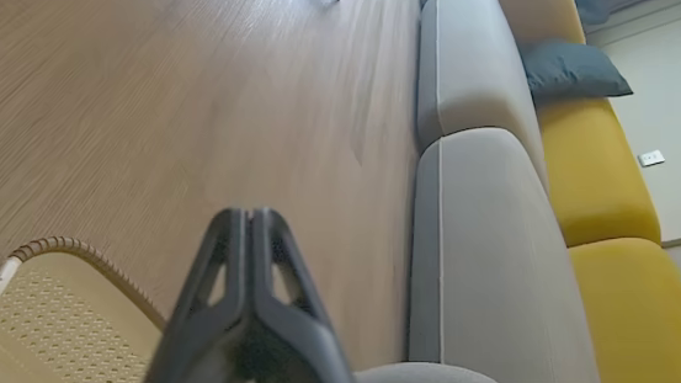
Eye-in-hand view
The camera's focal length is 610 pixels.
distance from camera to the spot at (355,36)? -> About 1.77 m.
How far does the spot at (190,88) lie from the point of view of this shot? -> 0.94 m, roughly.
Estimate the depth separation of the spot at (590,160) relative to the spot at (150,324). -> 1.87 m more distance.
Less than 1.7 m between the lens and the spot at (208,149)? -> Yes
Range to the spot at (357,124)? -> Somewhere near 1.58 m.
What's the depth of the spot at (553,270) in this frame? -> Depth: 1.53 m.
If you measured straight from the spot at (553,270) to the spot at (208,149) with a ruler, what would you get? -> Roughly 0.97 m.
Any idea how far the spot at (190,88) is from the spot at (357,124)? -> Straight line: 0.71 m.
